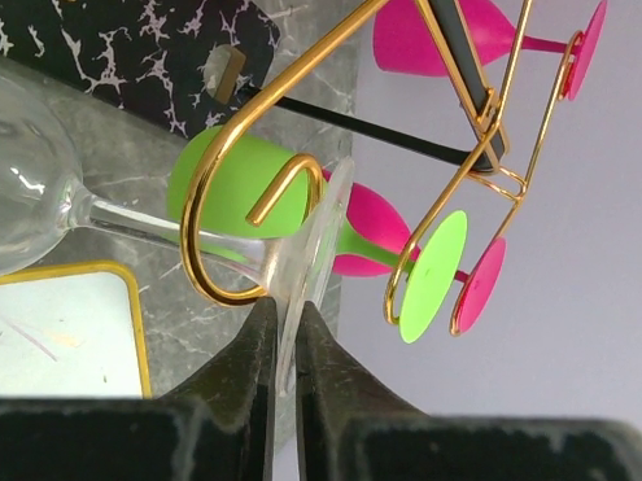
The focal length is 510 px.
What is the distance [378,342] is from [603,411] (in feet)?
1.226

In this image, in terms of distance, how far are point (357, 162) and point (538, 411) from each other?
18.67 inches

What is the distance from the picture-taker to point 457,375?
34.03 inches

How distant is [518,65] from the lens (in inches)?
22.77

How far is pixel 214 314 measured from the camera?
2.085ft

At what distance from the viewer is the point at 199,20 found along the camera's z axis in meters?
0.417

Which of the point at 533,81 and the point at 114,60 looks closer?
the point at 114,60

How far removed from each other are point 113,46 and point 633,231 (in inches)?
22.29

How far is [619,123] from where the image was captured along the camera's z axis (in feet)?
1.788

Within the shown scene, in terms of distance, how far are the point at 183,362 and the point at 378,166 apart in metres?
0.392

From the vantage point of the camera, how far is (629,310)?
0.631 metres

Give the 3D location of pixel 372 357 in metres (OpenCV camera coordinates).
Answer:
(0.099, 0.226, 0.985)

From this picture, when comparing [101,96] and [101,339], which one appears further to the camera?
[101,96]

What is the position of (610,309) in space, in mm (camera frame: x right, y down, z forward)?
(359, 86, 646)

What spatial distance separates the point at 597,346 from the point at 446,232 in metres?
0.537

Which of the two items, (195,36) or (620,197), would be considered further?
(620,197)

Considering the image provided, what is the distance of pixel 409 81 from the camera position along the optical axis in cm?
66.7

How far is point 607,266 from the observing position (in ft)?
2.043

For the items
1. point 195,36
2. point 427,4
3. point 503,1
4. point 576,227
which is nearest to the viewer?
point 427,4

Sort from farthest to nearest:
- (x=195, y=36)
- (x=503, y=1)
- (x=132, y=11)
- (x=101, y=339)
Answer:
(x=503, y=1), (x=195, y=36), (x=132, y=11), (x=101, y=339)

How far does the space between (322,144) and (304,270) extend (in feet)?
1.864

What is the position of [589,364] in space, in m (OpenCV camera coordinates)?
(0.363, 0.169, 0.701)

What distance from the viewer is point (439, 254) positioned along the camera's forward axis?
0.863 feet
